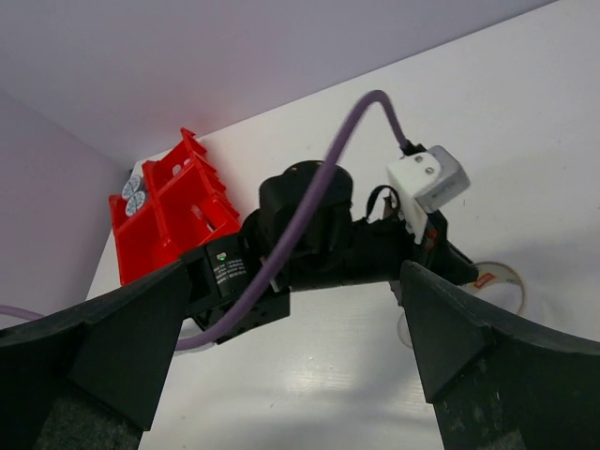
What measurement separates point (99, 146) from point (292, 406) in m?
0.858

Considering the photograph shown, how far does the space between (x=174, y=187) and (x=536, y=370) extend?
2.440 feet

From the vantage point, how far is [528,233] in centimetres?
43.1

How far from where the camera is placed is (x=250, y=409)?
0.510 metres

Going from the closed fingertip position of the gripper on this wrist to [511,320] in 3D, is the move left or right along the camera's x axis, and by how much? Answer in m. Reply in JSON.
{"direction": "right", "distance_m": 0.054}

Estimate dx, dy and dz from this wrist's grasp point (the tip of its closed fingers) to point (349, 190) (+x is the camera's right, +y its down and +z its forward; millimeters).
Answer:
(36, -42, 120)

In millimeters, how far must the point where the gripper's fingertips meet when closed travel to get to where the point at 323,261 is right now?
161

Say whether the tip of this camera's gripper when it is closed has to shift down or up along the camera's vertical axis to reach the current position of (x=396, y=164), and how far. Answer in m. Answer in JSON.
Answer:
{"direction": "up", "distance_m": 0.067}

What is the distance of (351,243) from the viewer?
12.60 inches

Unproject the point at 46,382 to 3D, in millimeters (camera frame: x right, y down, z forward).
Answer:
(-50, 30, 69)

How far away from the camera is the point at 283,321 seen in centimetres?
54.9

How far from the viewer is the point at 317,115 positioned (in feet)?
2.368

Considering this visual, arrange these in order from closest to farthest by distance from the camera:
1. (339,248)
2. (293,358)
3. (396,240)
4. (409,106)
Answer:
(339,248) → (396,240) → (293,358) → (409,106)

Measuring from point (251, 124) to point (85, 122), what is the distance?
0.430 metres

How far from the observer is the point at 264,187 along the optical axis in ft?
0.899

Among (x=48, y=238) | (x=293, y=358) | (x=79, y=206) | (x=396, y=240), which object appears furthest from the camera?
(x=79, y=206)

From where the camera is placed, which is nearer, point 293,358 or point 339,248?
point 339,248

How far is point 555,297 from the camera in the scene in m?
0.389

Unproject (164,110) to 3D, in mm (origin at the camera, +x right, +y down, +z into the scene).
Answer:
(-330, -258, 841)

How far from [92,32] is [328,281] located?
684 mm

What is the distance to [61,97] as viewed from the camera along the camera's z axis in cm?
82.7

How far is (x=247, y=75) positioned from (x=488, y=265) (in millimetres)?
572

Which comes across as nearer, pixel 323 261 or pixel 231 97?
pixel 323 261

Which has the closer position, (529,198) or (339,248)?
(339,248)

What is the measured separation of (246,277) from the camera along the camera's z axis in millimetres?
294

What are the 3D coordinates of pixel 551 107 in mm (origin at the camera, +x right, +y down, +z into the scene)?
(326, -154, 487)

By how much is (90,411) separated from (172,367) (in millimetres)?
601
